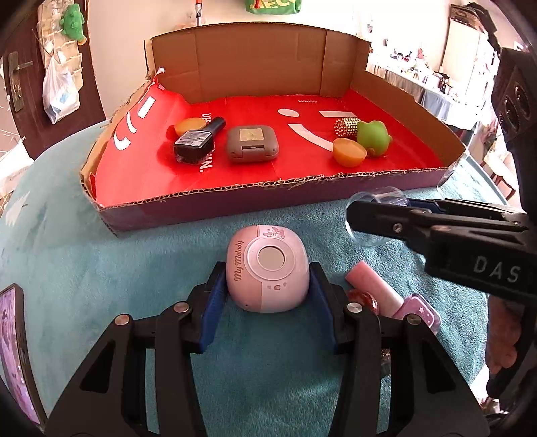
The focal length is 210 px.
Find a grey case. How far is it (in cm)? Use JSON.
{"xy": [252, 144], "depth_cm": 18.0}
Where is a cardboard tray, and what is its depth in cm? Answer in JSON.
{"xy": [111, 215], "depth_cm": 11.2}
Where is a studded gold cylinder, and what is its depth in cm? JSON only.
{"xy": [345, 126], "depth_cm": 22.3}
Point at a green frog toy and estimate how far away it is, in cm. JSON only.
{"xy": [373, 134], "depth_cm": 20.1}
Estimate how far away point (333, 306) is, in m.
0.078
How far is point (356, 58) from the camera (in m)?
0.276
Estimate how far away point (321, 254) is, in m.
0.139
